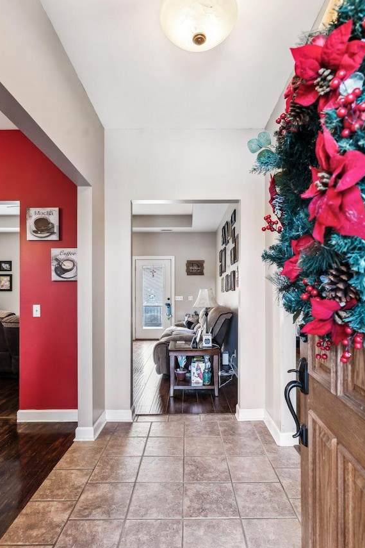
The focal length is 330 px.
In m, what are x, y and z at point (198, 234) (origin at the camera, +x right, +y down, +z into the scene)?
(0.39, -0.96, 8.24)

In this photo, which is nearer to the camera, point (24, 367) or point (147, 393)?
point (24, 367)

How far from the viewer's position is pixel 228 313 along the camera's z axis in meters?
4.52

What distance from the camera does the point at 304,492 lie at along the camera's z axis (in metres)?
1.20

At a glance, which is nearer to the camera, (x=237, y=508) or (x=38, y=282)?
(x=237, y=508)

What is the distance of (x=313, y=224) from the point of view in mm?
841

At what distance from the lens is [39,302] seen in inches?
131

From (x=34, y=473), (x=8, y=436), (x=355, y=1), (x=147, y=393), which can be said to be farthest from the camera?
(x=147, y=393)

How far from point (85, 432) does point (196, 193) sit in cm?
239

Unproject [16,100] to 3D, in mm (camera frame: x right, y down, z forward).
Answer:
(-790, -824, 1623)

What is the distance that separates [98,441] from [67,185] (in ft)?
7.98

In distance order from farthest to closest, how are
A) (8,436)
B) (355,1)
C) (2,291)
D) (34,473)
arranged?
(2,291) → (8,436) → (34,473) → (355,1)

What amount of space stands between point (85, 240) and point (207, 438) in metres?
1.98

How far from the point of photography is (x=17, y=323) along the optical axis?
4.32 metres

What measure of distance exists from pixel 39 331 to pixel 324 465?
299cm

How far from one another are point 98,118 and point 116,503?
9.99 ft

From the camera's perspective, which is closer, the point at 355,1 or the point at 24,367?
the point at 355,1

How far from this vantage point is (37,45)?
1.88m

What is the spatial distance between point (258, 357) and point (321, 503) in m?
2.19

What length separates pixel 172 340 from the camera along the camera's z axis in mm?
4481

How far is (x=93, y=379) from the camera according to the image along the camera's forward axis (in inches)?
112

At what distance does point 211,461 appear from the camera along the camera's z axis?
236 centimetres

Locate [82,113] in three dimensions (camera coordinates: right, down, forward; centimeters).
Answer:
(-78, -125, 265)
